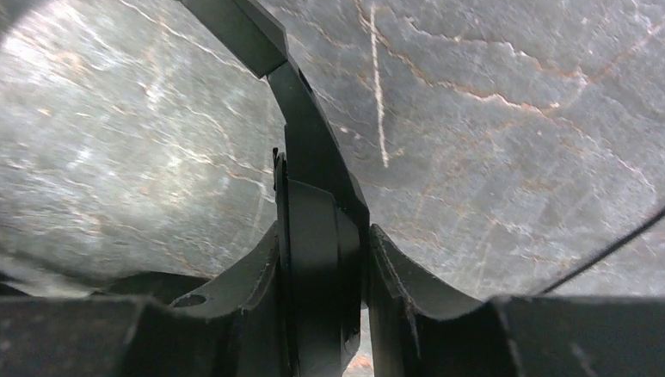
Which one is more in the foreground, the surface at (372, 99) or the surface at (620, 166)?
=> surface at (372, 99)
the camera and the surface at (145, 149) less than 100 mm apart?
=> No.
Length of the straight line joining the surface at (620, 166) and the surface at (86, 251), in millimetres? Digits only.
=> 274
